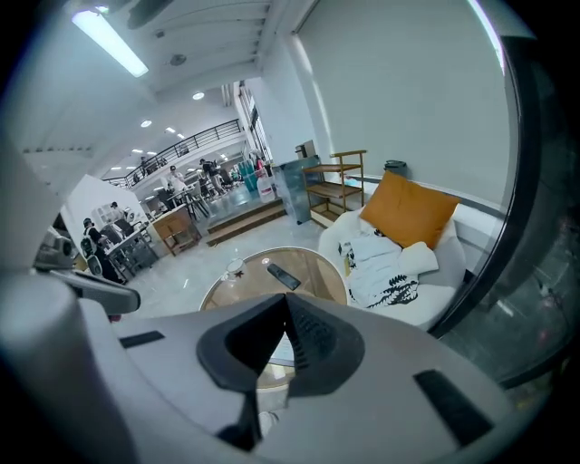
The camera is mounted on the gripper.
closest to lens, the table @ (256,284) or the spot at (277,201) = the table @ (256,284)
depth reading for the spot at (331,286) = 498mm
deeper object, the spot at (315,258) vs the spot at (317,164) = the spot at (317,164)
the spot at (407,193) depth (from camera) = 655mm
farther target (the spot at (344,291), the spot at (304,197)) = the spot at (304,197)
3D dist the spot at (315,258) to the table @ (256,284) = 289mm
